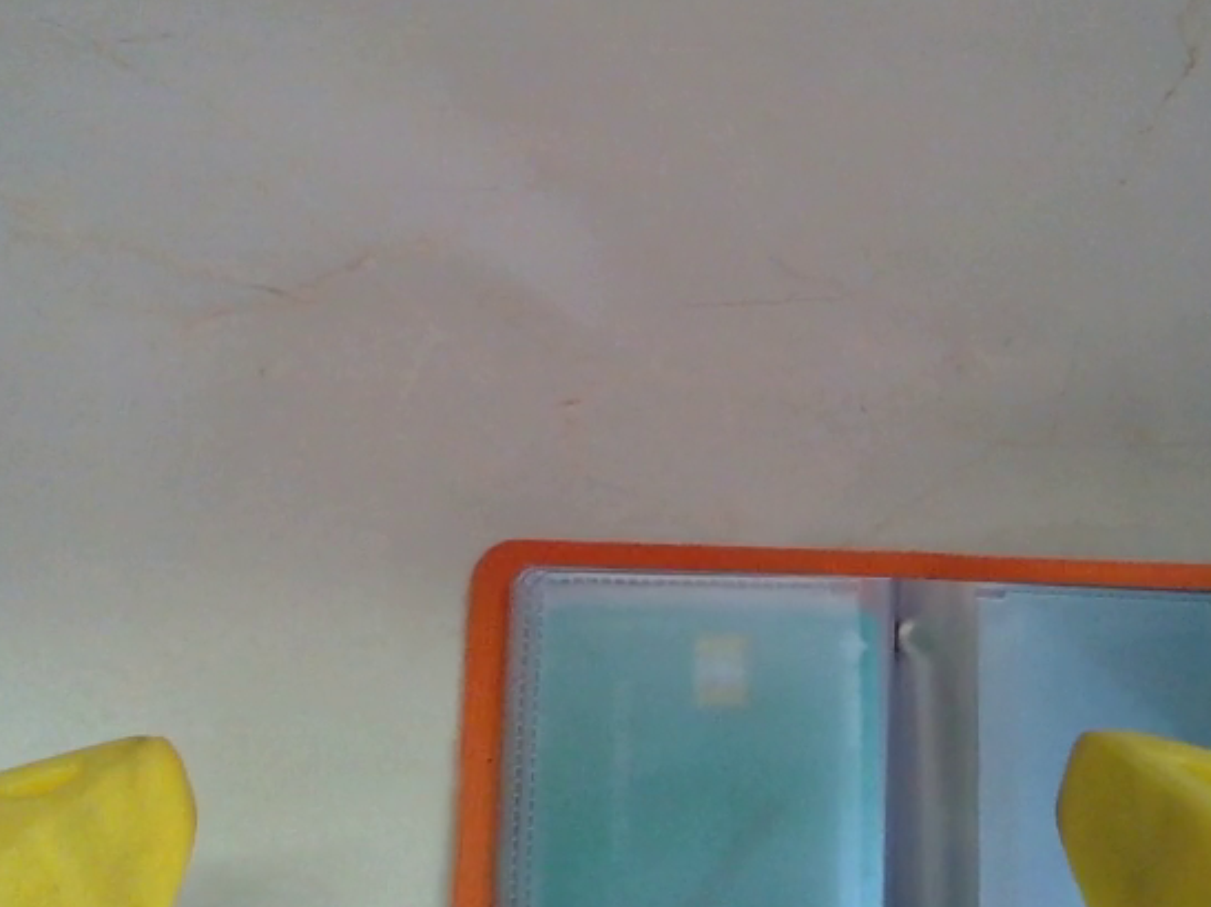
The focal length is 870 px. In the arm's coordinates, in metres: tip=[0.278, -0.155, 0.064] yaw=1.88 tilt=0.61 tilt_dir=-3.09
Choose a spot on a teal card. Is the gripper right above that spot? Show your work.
Teal card: at (707, 790)
Spot straight below the gripper: (571, 716)
Error right in the picture ~ 0.021 m
Error up in the picture ~ -0.012 m
Picture right, in the arm's axes = (cos(yaw), sin(yaw)) = (cos(1.88), sin(1.88)) = (-0.304, 0.953)
Picture up, in the arm's axes = (-sin(yaw), cos(yaw)) = (-0.953, -0.304)
Move = error right * picture right + error up * picture up = 0.021 * (-0.304, 0.953) + (-0.012) * (-0.953, -0.304) = (0.005, 0.024) m
New position = tip + move = (0.278, -0.155) + (0.005, 0.024) = (0.283, -0.131) m
Length of the move = sqrt(0.005**2 + 0.024**2) = 0.025 m
Lined up (within 0.02 m)? 0.025 >= 0.02, so no
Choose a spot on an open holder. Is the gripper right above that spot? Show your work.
Open holder: at (784, 790)
Spot straight below the gripper: (571, 716)
Error right in the picture ~ 0.035 m
Error up in the picture ~ -0.013 m
Picture right, in the arm's axes = (cos(yaw), sin(yaw)) = (cos(1.88), sin(1.88)) = (-0.304, 0.953)
Picture up, in the arm's axes = (-sin(yaw), cos(yaw)) = (-0.953, -0.304)
Move = error right * picture right + error up * picture up = 0.035 * (-0.304, 0.953) + (-0.013) * (-0.953, -0.304) = (0.002, 0.037) m
New position = tip + move = (0.278, -0.155) + (0.002, 0.037) = (0.280, -0.118) m
Length of the move = sqrt(0.002**2 + 0.037**2) = 0.037 m
Lined up (within 0.02 m)? 0.037 >= 0.02, so no
